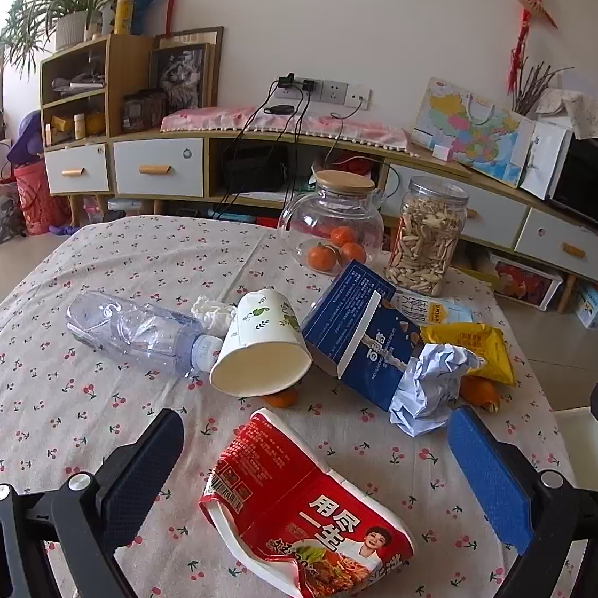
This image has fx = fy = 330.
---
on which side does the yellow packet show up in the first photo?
Right
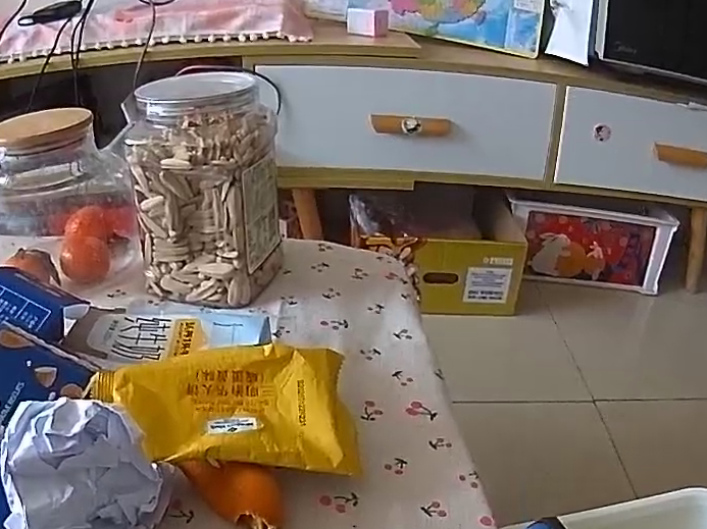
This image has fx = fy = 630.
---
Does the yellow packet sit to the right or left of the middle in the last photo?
Left
